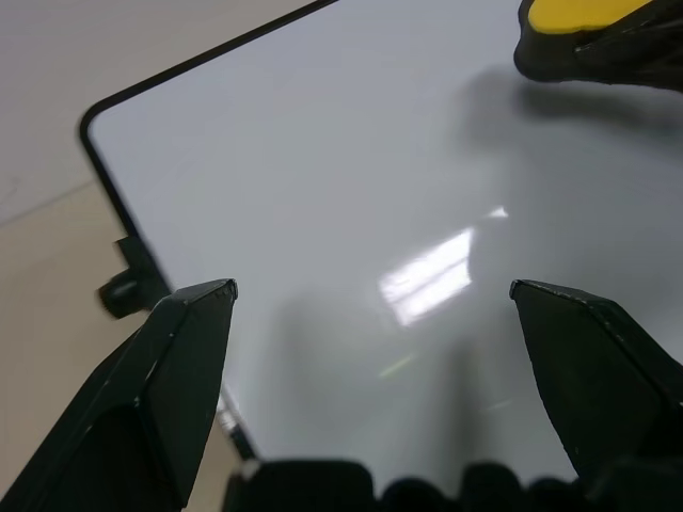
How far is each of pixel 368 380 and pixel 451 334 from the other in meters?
0.03

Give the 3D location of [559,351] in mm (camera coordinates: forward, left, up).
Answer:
(84, -44, -18)

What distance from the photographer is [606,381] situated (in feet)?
0.23

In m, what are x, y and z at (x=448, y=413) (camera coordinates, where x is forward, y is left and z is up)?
(0.120, -0.031, -0.044)

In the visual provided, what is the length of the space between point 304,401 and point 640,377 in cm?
8.7

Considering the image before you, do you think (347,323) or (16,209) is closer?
(347,323)

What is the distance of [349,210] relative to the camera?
5.79 inches

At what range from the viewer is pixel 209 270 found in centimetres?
13.9

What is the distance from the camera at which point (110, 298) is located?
132 mm

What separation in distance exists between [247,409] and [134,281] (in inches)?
2.13

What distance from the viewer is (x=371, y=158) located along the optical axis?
0.15m

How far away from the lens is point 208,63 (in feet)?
0.55

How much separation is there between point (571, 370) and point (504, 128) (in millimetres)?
105

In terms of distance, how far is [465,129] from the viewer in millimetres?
157

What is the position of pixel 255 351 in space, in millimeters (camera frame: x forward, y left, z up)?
(130, 26, -28)

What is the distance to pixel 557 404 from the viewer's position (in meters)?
0.09

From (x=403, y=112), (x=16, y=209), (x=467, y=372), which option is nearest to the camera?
(x=467, y=372)

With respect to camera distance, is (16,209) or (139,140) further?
(16,209)

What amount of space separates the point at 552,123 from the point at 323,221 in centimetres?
9.4

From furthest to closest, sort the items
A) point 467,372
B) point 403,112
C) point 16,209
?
point 16,209
point 403,112
point 467,372

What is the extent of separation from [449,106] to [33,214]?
319mm

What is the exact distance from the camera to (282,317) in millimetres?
134

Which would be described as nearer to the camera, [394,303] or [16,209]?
[394,303]
